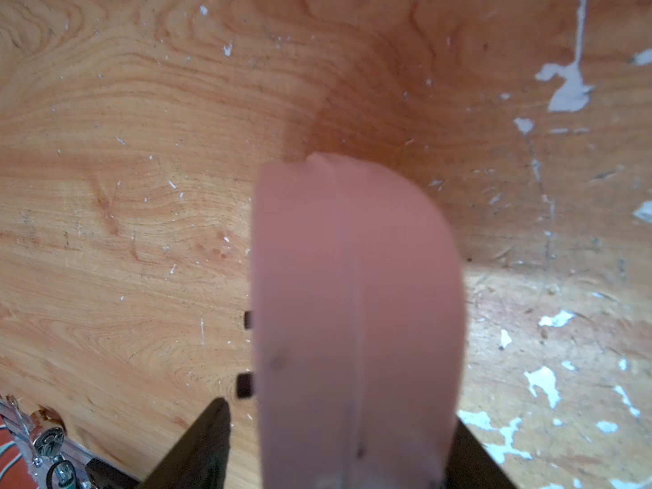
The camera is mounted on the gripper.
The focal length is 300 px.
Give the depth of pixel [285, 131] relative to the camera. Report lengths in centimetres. 13.1 centimetres or so.
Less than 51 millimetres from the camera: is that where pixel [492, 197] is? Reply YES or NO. NO.
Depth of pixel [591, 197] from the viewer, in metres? Around 0.099 metres.
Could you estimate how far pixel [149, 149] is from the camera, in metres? Looks like 0.163 metres.
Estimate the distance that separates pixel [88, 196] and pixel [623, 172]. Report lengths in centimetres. That's roughly 26.8 centimetres.
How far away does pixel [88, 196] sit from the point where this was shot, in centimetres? That's 19.7 centimetres.
